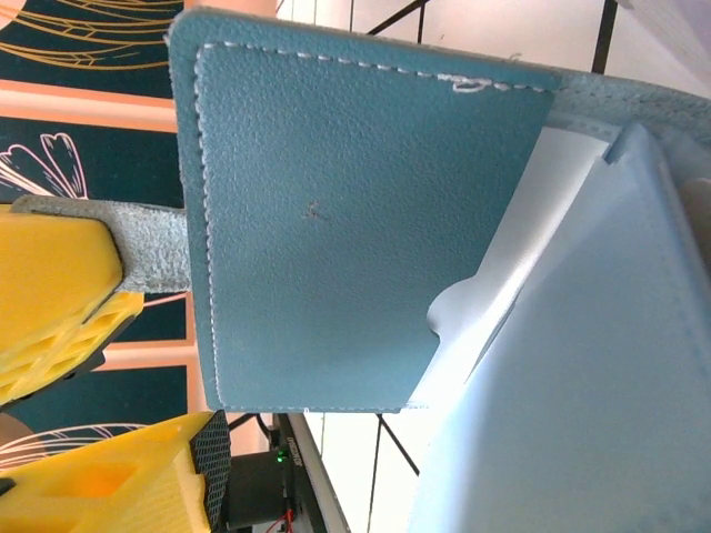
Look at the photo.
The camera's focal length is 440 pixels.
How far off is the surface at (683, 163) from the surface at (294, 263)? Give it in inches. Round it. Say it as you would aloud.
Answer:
three inches
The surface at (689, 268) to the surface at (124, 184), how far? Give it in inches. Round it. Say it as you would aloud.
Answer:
twenty-six inches
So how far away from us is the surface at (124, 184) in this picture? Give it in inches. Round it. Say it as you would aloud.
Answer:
twenty-four inches
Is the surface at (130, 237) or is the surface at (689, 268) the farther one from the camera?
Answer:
the surface at (130, 237)
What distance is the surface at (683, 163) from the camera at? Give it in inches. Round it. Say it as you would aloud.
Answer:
three inches
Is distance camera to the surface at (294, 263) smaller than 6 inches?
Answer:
yep
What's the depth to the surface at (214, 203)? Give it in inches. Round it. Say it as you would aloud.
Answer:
three inches
